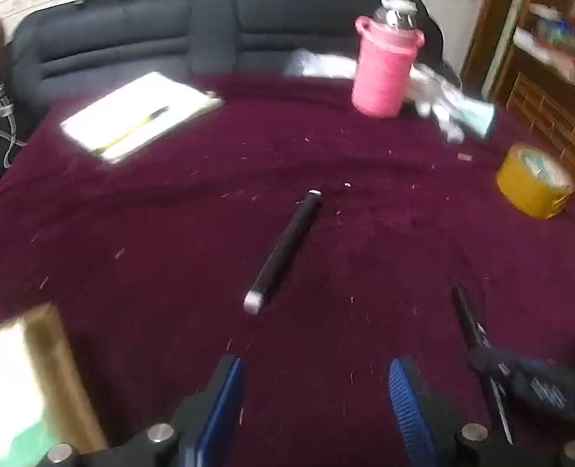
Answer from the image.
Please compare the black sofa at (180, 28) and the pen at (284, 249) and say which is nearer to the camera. The pen is nearer.
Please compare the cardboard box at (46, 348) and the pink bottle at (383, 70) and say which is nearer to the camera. The cardboard box is nearer.
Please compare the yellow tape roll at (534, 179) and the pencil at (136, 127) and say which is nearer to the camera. The yellow tape roll is nearer.
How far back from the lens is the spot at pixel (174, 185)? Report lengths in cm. Somewhere near 37.2 cm.
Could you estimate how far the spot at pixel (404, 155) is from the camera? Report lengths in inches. Somewhere near 17.7 in.
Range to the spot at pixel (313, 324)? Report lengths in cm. The spot at pixel (313, 324) sits about 26.8 cm away.
